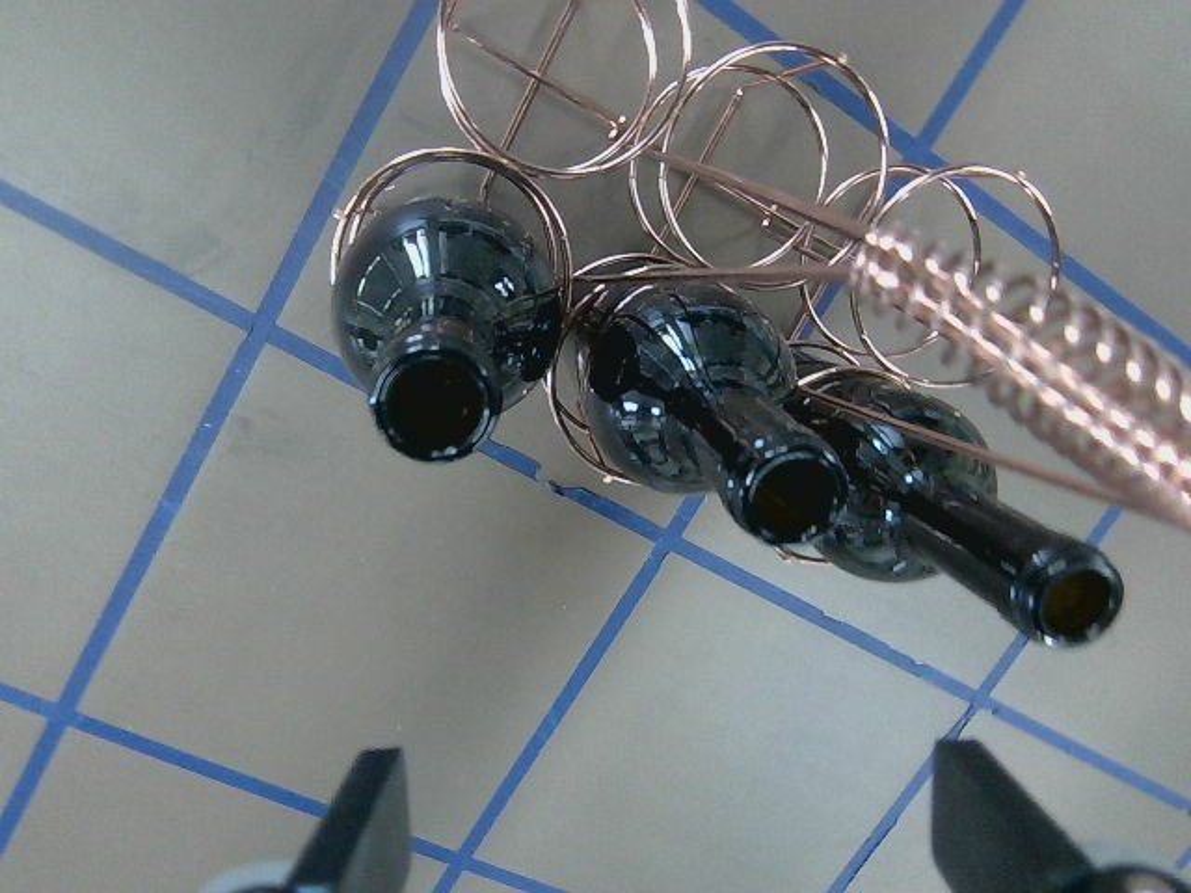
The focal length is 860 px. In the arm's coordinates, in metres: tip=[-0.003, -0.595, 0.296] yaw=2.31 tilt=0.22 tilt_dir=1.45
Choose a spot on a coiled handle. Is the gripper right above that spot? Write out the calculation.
Coiled handle: at (1043, 365)
Going straight down, the gripper lands at: (542, 416)
Error right in the picture ~ 0.123 m
Error up in the picture ~ 0.057 m
Picture right, in the arm's axes = (cos(yaw), sin(yaw)) = (cos(2.31), sin(2.31)) = (-0.674, 0.739)
Picture up, in the arm's axes = (-sin(yaw), cos(yaw)) = (-0.739, -0.674)
Move = error right * picture right + error up * picture up = 0.123 * (-0.674, 0.739) + 0.057 * (-0.739, -0.674) = (-0.125, 0.052) m
Target = tip + move = (-0.003, -0.595) + (-0.125, 0.052) = (-0.128, -0.543) m
Distance to move = sqrt((-0.125)**2 + 0.052**2) = 0.135 m
Lined up (within 0.02 m)? 0.135 >= 0.02, so no
